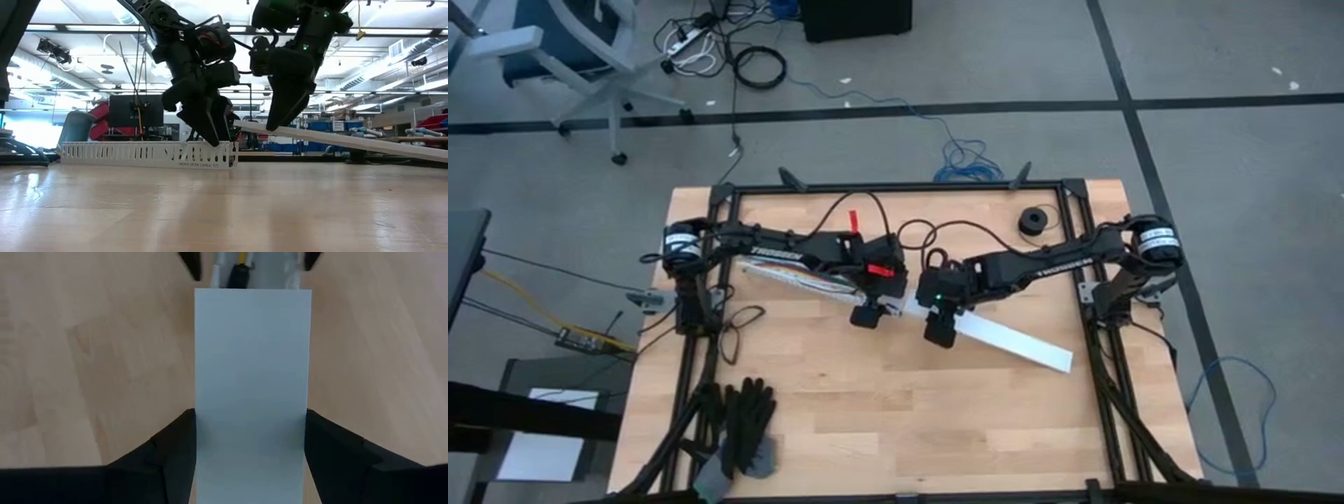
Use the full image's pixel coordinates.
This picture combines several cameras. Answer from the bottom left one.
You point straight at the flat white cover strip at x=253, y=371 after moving 0.1 cm to the right and 2.4 cm up.
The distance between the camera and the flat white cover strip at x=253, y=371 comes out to 9.7 cm.
